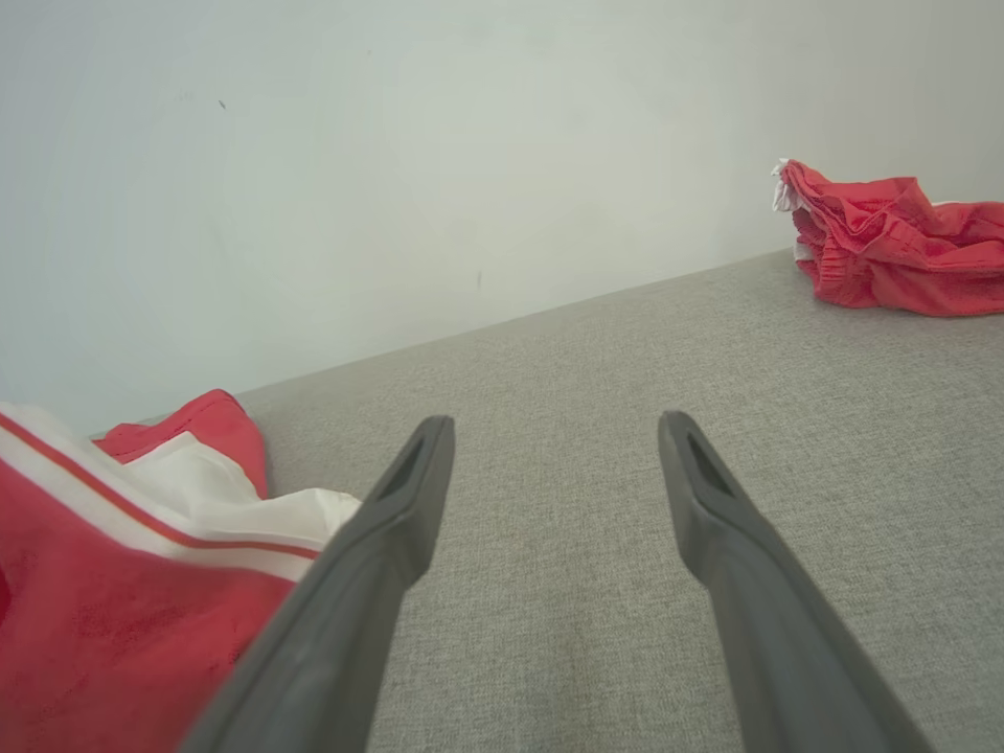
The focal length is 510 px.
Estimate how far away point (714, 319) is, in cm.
33.8
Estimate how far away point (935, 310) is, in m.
0.273
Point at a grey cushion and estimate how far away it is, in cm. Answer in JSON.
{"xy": [985, 461], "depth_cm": 19.3}
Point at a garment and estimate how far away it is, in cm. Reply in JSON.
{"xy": [948, 259], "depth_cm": 25.5}
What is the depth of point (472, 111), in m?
0.507
